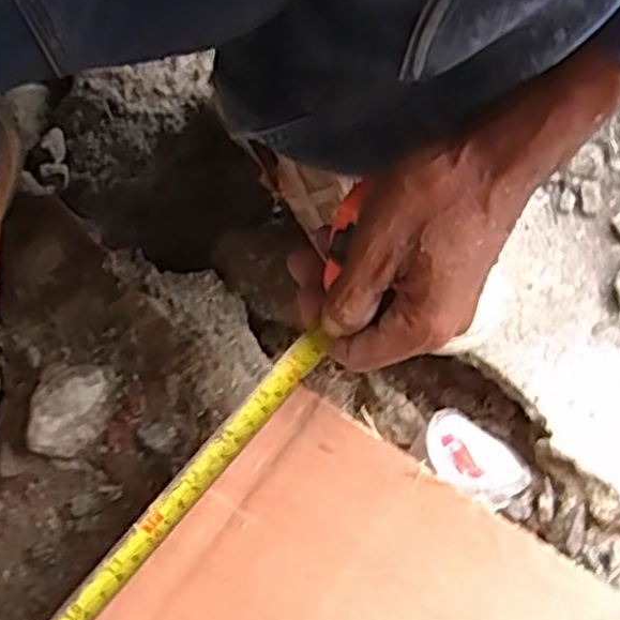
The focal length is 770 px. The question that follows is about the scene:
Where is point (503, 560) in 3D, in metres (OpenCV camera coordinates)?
(0.097, 0.126, 0.365)

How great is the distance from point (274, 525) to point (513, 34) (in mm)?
254

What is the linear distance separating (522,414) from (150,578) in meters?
0.27

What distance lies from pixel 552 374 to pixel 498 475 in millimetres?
81

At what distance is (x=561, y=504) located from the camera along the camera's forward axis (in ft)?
1.60

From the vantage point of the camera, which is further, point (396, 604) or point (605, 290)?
point (605, 290)

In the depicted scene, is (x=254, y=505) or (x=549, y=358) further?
(x=549, y=358)

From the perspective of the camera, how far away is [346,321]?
37.0 cm

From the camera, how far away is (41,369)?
0.49m

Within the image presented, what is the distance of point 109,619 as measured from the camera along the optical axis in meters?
0.38

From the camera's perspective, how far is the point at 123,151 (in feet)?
1.97

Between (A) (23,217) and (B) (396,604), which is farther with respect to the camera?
(A) (23,217)

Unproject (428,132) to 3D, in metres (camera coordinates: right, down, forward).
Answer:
(0.058, -0.084, 0.368)

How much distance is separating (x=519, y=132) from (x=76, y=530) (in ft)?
1.09

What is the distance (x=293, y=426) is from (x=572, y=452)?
0.20 m

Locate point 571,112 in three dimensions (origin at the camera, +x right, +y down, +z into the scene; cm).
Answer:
(10.7, -7.9, 30.6)

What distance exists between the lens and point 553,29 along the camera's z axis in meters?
0.28

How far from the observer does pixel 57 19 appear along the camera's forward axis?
399 mm

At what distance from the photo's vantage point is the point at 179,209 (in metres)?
0.58

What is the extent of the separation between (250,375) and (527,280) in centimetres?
21.2

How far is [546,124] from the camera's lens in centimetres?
31.1
